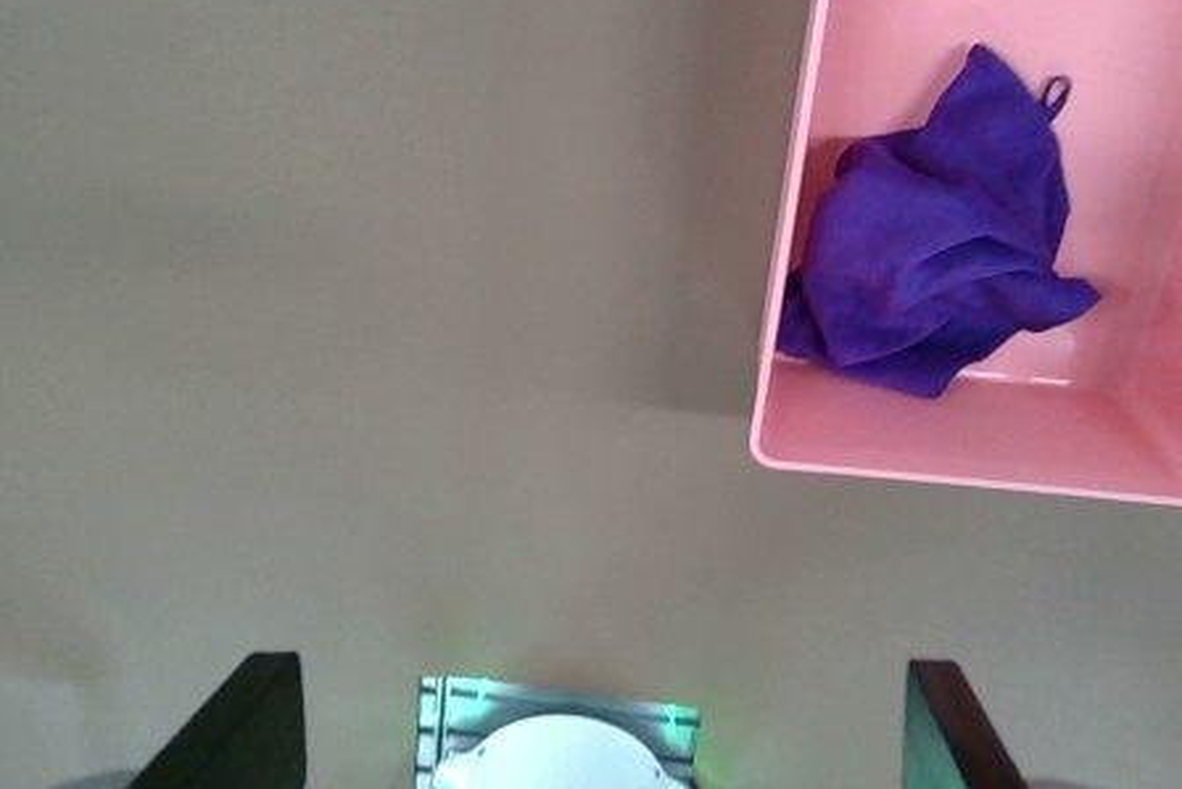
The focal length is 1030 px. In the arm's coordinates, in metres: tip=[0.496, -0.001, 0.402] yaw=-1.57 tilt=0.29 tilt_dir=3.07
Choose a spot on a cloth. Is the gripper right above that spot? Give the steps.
Cloth: at (935, 238)
Going straight down, the gripper lands at: (668, 113)
Error right in the picture ≈ 0.131 m
Error up in the picture ≈ -0.048 m
Picture right, in the arm's axes = (cos(yaw), sin(yaw)) = (cos(-1.57), sin(-1.57)) = (0.001, -1.000)
Picture up, in the arm's axes = (-sin(yaw), cos(yaw)) = (1.000, 0.001)
Move = error right · picture right + error up · picture up = 0.131 · (0.001, -1.000) + (-0.048) · (1.000, 0.001) = (-0.048, -0.131) m
New position = tip + move = (0.496, -0.001) + (-0.048, -0.131) = (0.448, -0.132) m
Length of the move = √((-0.048)² + (-0.131)²) = 0.140 m
Lined up (within 0.02 m)? 0.140 ≥ 0.02, so no
